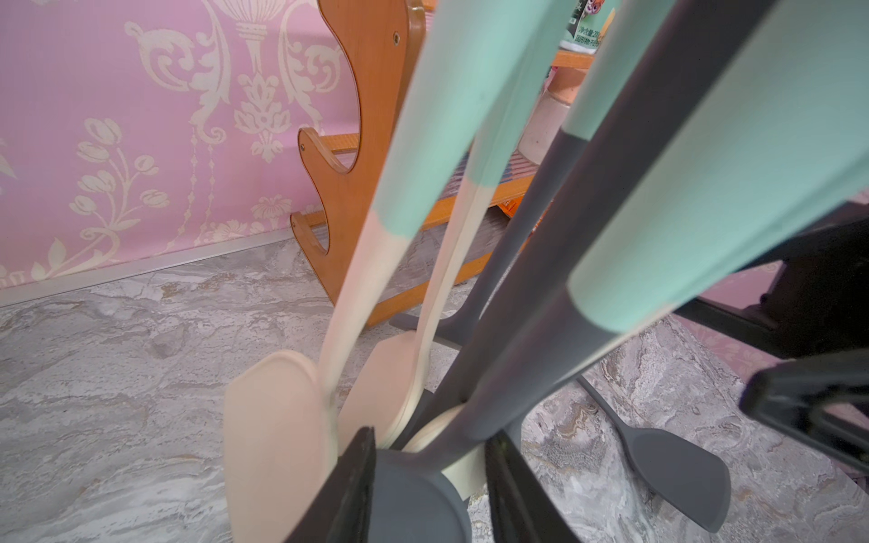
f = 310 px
> The utensil at pixel (677, 468): how do the jaws need to move on all three axes to get there?
Options: 277 millimetres left, then 256 millimetres down, then 146 millimetres forward | 277 millimetres left, then 256 millimetres up, then 146 millimetres forward | 277 millimetres right, then 256 millimetres up, then 146 millimetres forward | 277 millimetres right, then 256 millimetres down, then 146 millimetres forward
277 millimetres right, then 256 millimetres down, then 146 millimetres forward
